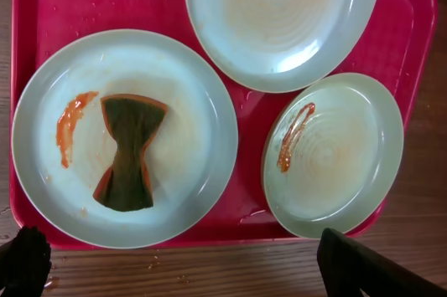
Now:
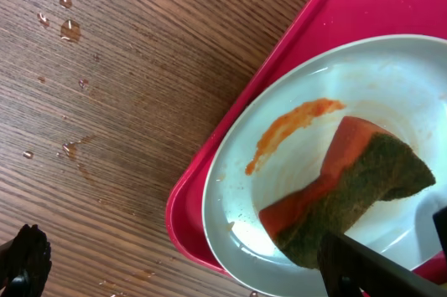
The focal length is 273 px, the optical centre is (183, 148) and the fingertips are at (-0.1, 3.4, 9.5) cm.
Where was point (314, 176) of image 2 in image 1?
[116, 147]
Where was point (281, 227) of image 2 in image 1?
[101, 191]
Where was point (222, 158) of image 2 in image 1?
[40, 165]
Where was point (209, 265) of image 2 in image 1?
[78, 247]
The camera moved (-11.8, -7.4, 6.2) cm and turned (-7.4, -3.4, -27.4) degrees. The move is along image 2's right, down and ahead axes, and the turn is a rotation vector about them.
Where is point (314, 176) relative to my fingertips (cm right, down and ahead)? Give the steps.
In image 1: (116, 147)
Lens distortion: small
Corrected for the turn = (116, 147) rotated by (7.4, 3.4, 27.4) degrees = (148, 86)
Shift in x = 148 - 314 = -166 px
Pixels from centre = 148 - 183 = -35 px
Depth = (focal length · move right - pixels from centre · move ahead) / shift = (273 · (-11.8) - (-35) · 6.2) / (-166) = (-3221.4 - (-217)) / (-166) = -3004.4 / (-166) = 18.1 cm
Right of the camera = (x - centre x) · depth / focal length = (314 - 183) · 18.1 / 273 = 8.7 cm
Down from the camera = (y - centre y) · depth / focal length = (176 - 148) · 18.1 / 273 = 1.9 cm
From the fingertips = (right, down, depth) - fingertips = (8.7, 1.9, 18.1) - (-0.1, 3.4, 9.5) = (8.8, -1.5, 8.6) cm
Would closing now pinch that exact spot? no
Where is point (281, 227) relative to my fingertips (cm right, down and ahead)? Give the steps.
In image 1: (101, 191)
Lens distortion: small
Corrected for the turn = (101, 191) rotated by (7.4, 3.4, 27.4) degrees = (116, 118)
Shift in x = 116 - 281 = -165 px
Pixels from centre = 116 - 183 = -67 px
Depth = (focal length · move right - pixels from centre · move ahead) / shift = (273 · (-11.8) - (-67) · 6.2) / (-165) = (-3221.4 - (-415.4)) / (-165) = -2806 / (-165) = 17.0 cm
Right of the camera = (x - centre x) · depth / focal length = (281 - 183) · 17.0 / 273 = 6.1 cm
Down from the camera = (y - centre y) · depth / focal length = (227 - 148) · 17.0 / 273 = 4.9 cm
From the fingertips = (right, down, depth) - fingertips = (6.1, 4.9, 17.0) - (-0.1, 3.4, 9.5) = (6.2, 1.5, 7.5) cm
Would closing now pinch that exact spot? no
